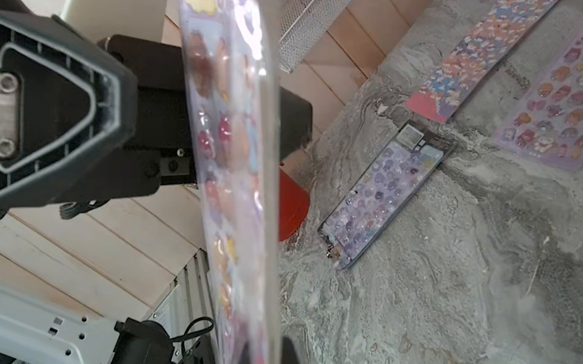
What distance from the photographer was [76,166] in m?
0.12

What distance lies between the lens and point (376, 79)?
2.311 feet

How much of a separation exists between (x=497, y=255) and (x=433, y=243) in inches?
2.64

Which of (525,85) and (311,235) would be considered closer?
(525,85)

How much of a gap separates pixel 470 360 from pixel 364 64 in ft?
1.69

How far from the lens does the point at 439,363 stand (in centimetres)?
36.6

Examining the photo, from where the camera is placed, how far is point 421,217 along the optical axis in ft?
1.52

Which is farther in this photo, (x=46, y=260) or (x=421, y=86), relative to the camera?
(x=46, y=260)

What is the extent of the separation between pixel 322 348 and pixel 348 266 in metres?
0.09

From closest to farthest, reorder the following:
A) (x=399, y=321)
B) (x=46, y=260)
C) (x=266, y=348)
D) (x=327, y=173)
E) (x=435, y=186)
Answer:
(x=266, y=348)
(x=399, y=321)
(x=435, y=186)
(x=327, y=173)
(x=46, y=260)

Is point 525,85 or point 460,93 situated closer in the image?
point 525,85

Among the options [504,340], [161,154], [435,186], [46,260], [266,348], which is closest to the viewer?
[266,348]

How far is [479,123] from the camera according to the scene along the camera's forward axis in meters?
0.47

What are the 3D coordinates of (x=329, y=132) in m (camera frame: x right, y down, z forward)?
(0.065, -0.087, 0.725)

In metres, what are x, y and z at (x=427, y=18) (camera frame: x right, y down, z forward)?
(0.236, -0.269, 0.693)

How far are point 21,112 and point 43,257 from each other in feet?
2.31

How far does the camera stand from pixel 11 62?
0.13 meters

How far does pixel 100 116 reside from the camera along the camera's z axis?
0.12m

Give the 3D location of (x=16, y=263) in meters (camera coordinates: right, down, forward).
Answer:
(-0.487, 0.131, 0.709)

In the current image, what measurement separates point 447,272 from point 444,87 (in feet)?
0.84

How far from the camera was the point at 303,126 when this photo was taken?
16.9 cm

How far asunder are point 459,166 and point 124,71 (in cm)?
42.1

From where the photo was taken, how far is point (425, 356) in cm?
37.7
